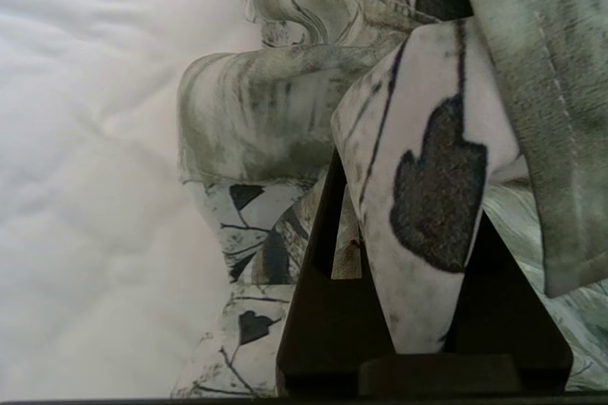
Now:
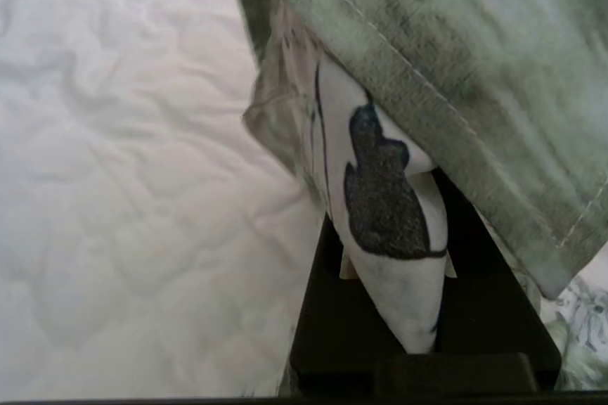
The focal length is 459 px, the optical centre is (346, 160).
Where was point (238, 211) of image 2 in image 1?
[83, 113]
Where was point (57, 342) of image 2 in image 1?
out of view
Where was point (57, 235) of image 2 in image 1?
out of view
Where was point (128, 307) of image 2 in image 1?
out of view
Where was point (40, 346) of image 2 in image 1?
out of view
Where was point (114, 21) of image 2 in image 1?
out of view
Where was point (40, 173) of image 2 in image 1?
out of view
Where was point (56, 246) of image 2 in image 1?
out of view
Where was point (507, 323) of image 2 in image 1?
on the gripper
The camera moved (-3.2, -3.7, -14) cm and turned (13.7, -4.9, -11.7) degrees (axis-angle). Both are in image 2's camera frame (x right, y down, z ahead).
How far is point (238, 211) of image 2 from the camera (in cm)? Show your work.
In image 1: (83, 113)
Lens distortion: small
With the camera's turn undone = (83, 113) rotated by (-13.7, 4.9, 11.7) degrees = (138, 176)
Shift in x = 138 - 238 = -100 px
Pixels from centre = 138 - 346 = -208 px
Depth = (focal length * move right - pixels from centre * move ahead) / shift = (459 * (-3.2) - (-208) * (-14)) / (-100) = (-1468.8 - 2912) / (-100) = -4380.8 / (-100) = 43.8 cm
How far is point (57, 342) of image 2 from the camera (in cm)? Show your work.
In image 1: out of view, so can't triangulate
Estimated depth ≈ 35.4 cm
